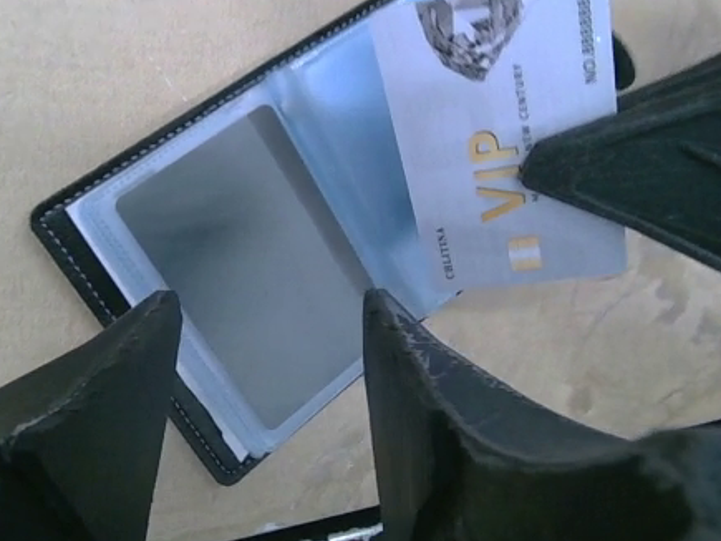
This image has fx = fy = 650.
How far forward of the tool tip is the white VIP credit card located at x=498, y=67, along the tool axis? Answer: About 4.4 cm along the axis.
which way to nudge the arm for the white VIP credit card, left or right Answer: Pretty sure it's right.
